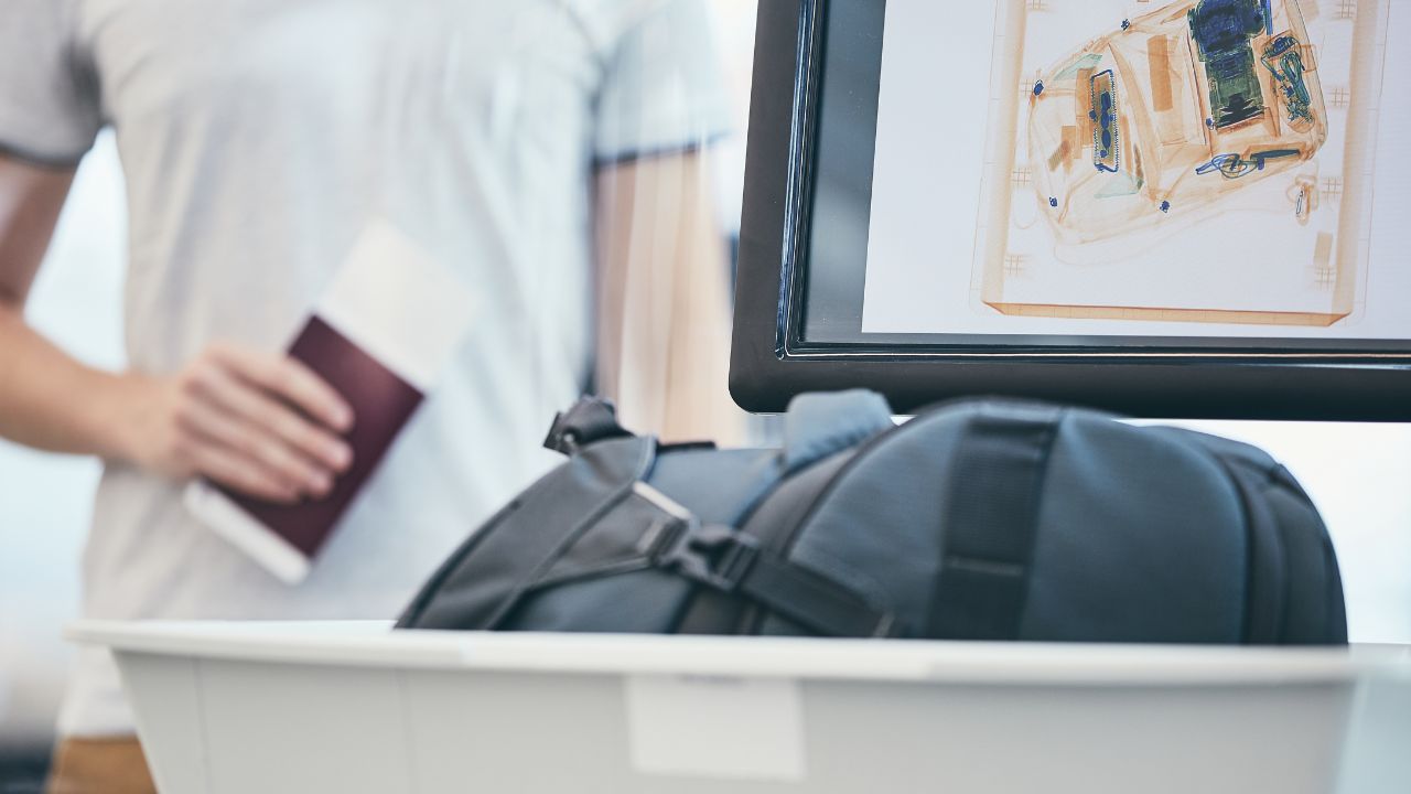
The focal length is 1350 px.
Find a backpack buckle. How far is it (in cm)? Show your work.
Position in the image: (706, 553)
Edges: (656, 544), (754, 561)
Apparent size = √((754 - 656)² + (561 - 544)²) = 99 px
True size ≈ 5.0 cm
Distance = focal length · true size / apparent size = 1350 · 5.0 / 99 = 68.2 cm
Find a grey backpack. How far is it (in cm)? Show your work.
Position in the image: (906, 533)
Edges: (433, 576), (1323, 533)
Apparent size = √((1323 - 433)² + (576 - 533)²) = 891 px
True size ≈ 44.3 cm
Distance = focal length · true size / apparent size = 1350 · 44.3 / 891 = 67.1 cm
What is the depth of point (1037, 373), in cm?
82.4
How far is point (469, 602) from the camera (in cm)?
74.2
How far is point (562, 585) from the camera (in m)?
0.715
